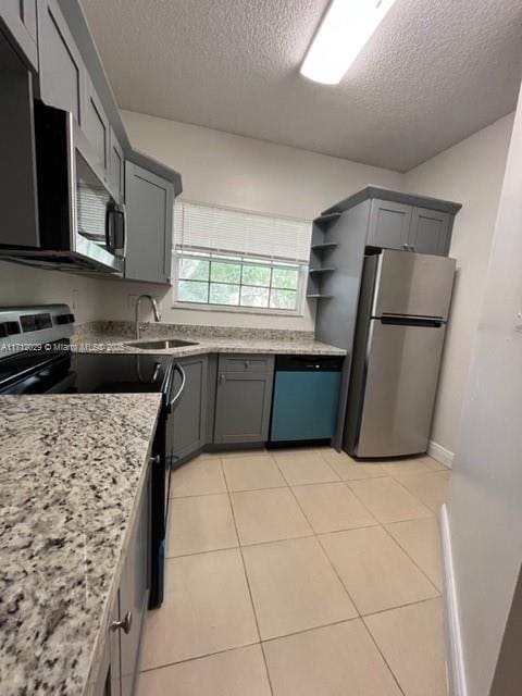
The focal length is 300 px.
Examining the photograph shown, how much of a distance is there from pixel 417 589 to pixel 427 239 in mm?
2379

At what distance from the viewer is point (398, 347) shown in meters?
2.35

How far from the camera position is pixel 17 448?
0.65m

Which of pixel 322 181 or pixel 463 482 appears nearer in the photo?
pixel 463 482

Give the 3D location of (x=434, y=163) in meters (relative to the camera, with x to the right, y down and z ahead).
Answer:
(1.56, -1.66, 2.70)

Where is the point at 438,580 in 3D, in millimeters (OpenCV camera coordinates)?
(840, 1097, 1417)

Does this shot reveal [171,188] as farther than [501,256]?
Yes

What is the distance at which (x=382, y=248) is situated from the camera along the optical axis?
2.37m

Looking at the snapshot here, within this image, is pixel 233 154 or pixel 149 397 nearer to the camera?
pixel 149 397

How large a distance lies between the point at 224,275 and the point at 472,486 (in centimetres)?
235

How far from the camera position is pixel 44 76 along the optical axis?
0.92 m

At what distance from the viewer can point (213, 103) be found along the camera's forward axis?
222cm

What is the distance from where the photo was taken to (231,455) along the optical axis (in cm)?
244

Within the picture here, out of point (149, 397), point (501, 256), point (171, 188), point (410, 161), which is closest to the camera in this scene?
point (149, 397)

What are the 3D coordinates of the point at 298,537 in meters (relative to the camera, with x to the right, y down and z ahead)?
(0.20, 1.02, 1.61)

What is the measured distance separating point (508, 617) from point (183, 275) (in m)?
2.73

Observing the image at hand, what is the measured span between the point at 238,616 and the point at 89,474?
1065 mm

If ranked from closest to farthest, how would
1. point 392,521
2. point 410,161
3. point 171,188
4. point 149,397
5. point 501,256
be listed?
1. point 149,397
2. point 501,256
3. point 392,521
4. point 171,188
5. point 410,161

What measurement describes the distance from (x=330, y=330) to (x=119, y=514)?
251 cm

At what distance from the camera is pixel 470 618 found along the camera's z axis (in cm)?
99

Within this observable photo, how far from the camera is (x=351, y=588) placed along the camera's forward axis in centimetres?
134

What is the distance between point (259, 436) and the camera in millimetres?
2479

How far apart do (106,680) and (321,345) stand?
2.48 m
